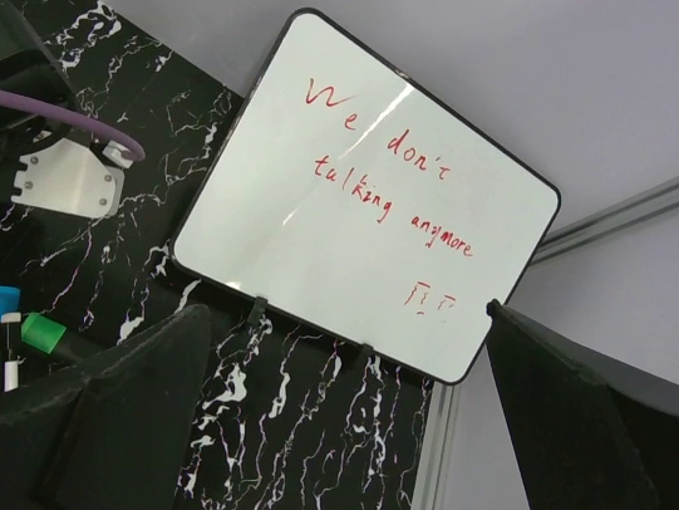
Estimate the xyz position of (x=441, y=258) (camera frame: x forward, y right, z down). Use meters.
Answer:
(0.605, 0.126, 0.004)

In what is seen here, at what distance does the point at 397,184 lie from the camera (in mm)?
565

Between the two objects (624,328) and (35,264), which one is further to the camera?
(624,328)

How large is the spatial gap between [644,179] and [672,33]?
0.638 ft

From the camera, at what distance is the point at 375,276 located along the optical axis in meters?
0.584

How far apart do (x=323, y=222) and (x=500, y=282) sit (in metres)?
0.256

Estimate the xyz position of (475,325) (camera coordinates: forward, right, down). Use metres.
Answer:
(0.643, 0.178, 0.093)

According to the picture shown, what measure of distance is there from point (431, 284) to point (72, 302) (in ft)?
1.296

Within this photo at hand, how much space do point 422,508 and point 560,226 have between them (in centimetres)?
42.3

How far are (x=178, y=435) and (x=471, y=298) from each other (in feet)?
1.800

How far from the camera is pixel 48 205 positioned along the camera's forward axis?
385 mm

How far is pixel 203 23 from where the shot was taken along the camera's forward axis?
0.591m

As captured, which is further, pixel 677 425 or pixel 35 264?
pixel 35 264

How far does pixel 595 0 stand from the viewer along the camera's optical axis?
44.0cm

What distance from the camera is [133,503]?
3.95 inches

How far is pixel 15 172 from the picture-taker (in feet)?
1.247

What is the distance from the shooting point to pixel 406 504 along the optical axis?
1.926 feet

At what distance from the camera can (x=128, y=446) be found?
9.8cm

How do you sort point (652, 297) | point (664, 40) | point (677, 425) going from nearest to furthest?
point (677, 425) < point (664, 40) < point (652, 297)

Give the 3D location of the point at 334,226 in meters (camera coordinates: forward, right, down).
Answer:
(0.553, -0.005, -0.032)

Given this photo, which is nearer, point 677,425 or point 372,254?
point 677,425

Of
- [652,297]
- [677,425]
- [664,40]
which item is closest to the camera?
[677,425]

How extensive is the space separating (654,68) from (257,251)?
1.453ft
